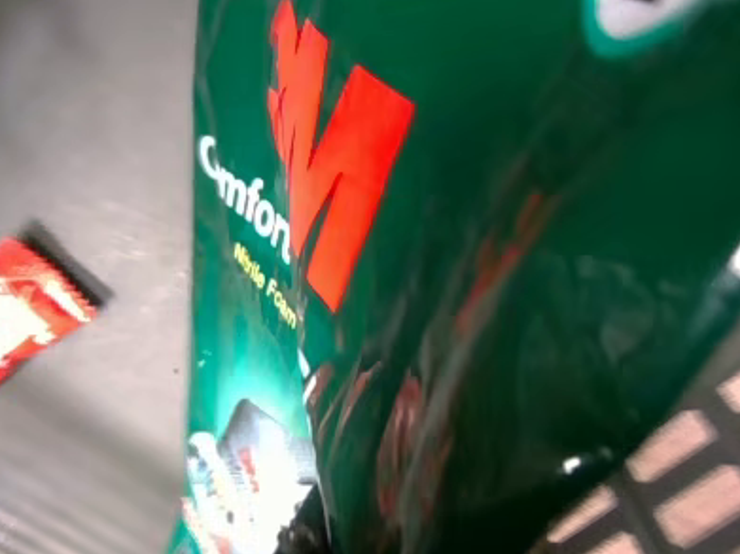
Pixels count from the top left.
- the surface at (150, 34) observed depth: 6 in
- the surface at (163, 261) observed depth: 8 in
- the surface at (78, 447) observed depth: 9 in
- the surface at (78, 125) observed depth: 7 in
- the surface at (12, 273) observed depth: 8 in
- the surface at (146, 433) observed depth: 9 in
